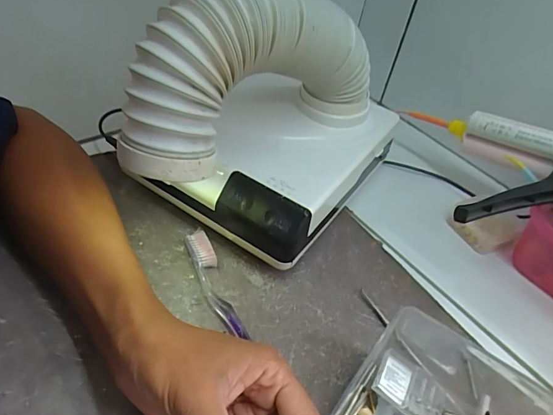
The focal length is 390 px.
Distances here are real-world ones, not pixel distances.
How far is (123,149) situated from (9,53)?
14.79 inches

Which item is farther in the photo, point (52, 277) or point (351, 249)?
point (351, 249)

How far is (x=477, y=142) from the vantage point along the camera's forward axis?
394mm

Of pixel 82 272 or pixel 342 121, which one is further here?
pixel 342 121

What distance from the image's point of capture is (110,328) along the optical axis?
0.743 feet

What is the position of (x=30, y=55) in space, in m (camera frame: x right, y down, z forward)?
(-0.297, -0.182, 0.481)

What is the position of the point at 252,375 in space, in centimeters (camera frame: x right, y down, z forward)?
(-1.4, 9.5, 21.3)

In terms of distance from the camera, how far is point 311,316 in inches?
12.17

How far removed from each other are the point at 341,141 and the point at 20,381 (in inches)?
12.19

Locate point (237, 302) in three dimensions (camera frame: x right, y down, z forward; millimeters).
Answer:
(-31, 77, 309)

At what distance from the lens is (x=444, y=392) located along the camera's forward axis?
0.855 ft

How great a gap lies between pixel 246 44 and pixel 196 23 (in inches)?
1.26

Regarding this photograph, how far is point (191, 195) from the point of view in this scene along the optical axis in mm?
328

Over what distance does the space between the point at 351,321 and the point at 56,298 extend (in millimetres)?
227

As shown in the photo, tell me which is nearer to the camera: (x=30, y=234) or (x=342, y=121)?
(x=30, y=234)

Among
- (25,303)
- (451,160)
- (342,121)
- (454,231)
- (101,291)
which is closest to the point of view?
(101,291)

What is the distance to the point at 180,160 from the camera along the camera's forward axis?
9.28 inches

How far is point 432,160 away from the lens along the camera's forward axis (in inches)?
18.82

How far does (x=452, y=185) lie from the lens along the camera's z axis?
0.436 meters

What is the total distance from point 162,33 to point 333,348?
0.237 metres

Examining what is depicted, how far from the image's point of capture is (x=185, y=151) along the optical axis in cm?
23.7

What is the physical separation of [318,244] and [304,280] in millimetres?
42

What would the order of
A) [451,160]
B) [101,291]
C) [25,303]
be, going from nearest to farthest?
[101,291] → [25,303] → [451,160]
